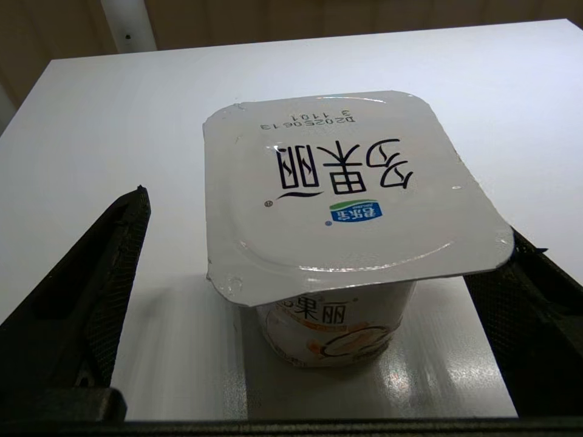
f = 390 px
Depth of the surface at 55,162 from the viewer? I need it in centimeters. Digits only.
19.6
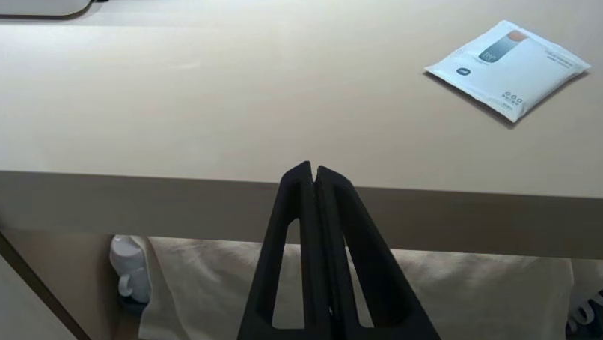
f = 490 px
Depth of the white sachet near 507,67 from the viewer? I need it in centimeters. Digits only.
48.0
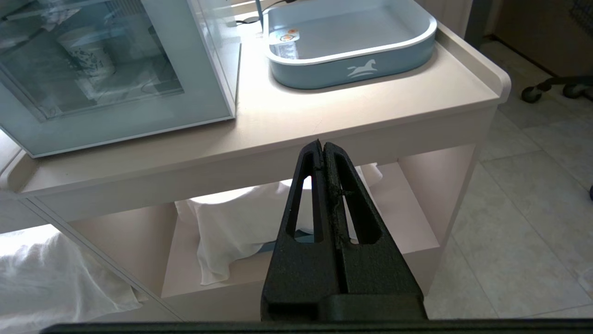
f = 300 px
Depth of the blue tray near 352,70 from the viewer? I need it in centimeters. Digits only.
55.6
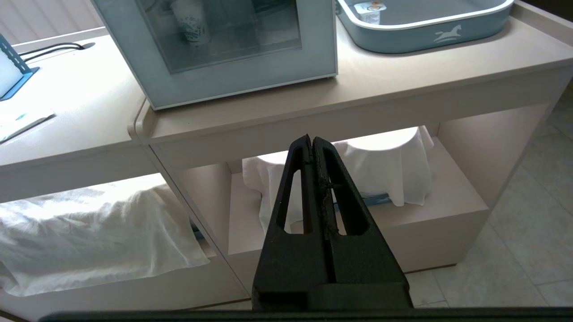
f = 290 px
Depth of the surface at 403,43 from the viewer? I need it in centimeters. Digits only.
60.6
